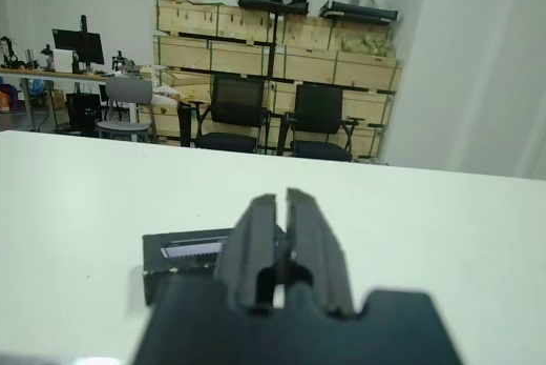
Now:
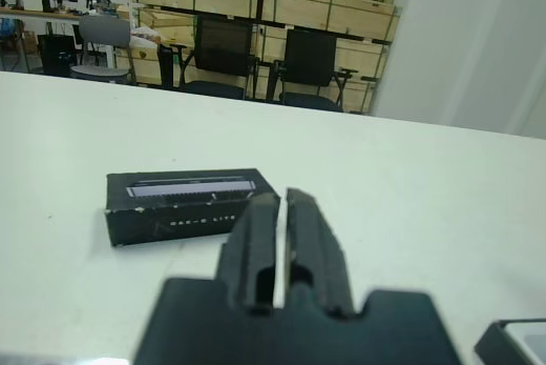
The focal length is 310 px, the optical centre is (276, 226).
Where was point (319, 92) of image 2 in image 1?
[328, 138]
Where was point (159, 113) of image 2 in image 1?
[183, 169]
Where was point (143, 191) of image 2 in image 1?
[176, 252]
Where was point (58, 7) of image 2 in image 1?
[86, 69]
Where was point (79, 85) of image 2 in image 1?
[104, 144]
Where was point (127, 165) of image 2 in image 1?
[156, 222]
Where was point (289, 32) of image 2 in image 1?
[298, 86]
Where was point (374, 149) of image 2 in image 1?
[387, 199]
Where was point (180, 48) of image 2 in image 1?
[197, 104]
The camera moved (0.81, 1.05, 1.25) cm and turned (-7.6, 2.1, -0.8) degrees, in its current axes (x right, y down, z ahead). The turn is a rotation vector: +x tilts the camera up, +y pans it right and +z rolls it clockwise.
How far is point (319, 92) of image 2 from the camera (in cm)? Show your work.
Same point in image 1: (328, 138)
Lens distortion: small
With the camera's turn undone = (328, 138) rotated by (7.6, -2.1, 0.8) degrees = (320, 93)
Disparity in x = 320 - 319 = 1 px, too small to triangulate
Estimated depth ≈ 240.0 cm
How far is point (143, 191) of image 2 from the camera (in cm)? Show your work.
Same point in image 1: (176, 252)
Lens distortion: small
With the camera's turn undone = (176, 252) rotated by (7.6, -2.1, 0.8) degrees = (163, 209)
Disparity in x = 163 - 143 = 20 px
Pixels from centre = 163 - 276 = -113 px
Depth = (focal length × move right - pixels from centre × move ahead) / disparity = (310 × 0.81 - (-113) × 1.25) / 20 = (251.1 - (-141.25)) / 20 = 392.35 / 20 = 19.6 cm
